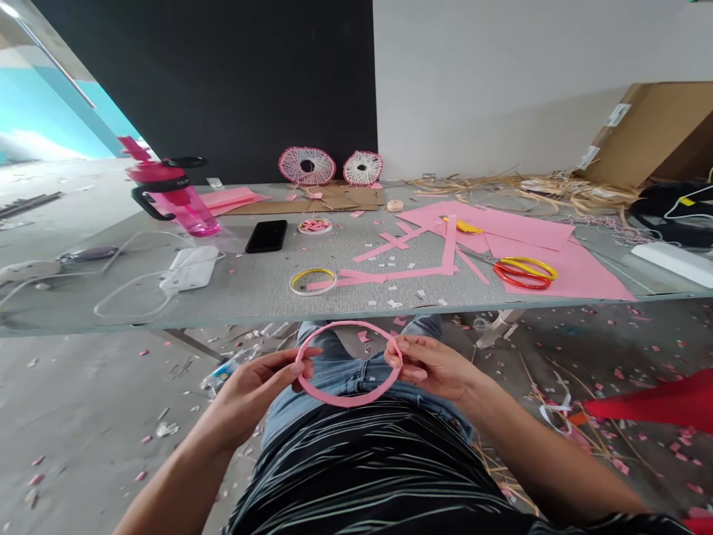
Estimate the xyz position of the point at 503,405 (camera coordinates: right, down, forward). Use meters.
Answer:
(0.174, 0.216, 0.258)

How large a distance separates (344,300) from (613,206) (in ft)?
2.993

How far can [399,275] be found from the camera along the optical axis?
0.457 metres

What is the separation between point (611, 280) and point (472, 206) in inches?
17.28

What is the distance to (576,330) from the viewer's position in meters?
1.168

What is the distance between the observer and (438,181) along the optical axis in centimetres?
91.3

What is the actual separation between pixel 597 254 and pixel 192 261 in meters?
0.867

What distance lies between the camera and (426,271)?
0.459 meters

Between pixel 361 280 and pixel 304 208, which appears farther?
pixel 304 208

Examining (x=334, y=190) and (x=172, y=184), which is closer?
(x=172, y=184)

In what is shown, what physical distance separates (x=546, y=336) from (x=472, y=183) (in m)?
1.136

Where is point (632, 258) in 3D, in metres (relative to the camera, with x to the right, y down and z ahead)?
(0.607, -0.027, 0.442)

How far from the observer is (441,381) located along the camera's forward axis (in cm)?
28.2

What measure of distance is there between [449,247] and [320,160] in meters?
0.691

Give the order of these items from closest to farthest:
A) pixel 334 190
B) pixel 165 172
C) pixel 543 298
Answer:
pixel 543 298
pixel 165 172
pixel 334 190

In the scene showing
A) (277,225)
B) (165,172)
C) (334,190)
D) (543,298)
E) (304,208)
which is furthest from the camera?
(334,190)

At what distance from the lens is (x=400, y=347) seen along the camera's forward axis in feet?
0.935

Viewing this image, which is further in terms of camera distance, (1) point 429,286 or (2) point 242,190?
(2) point 242,190

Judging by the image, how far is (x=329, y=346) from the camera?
672 millimetres

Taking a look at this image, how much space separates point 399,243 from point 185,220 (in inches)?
21.86

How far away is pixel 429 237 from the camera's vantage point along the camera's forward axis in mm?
560

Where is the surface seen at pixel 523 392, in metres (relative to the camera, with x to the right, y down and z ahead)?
(0.711, 0.706, 0.921)

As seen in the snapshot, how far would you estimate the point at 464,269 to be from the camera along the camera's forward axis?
451 mm
